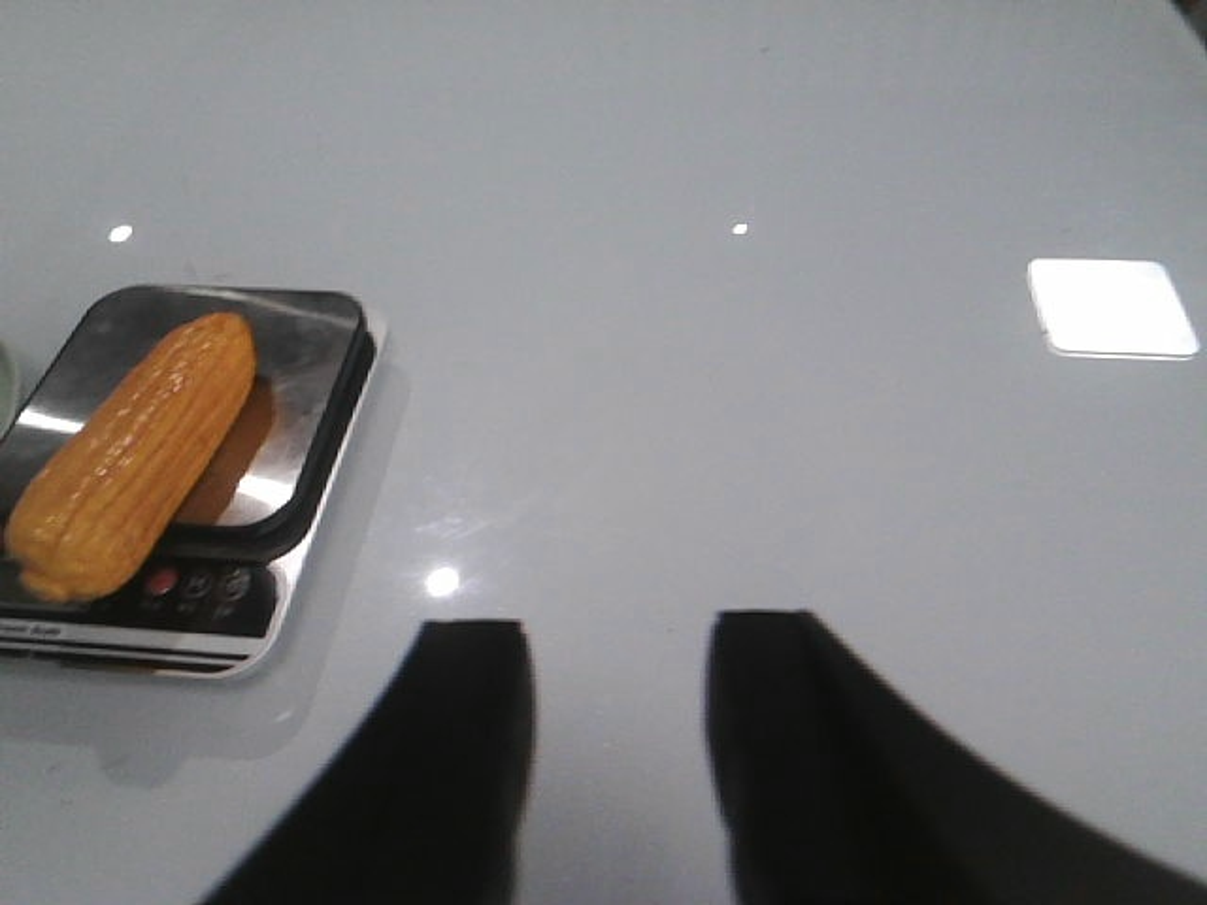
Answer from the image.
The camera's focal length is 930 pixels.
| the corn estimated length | 5.1 inches |
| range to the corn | 12.7 inches |
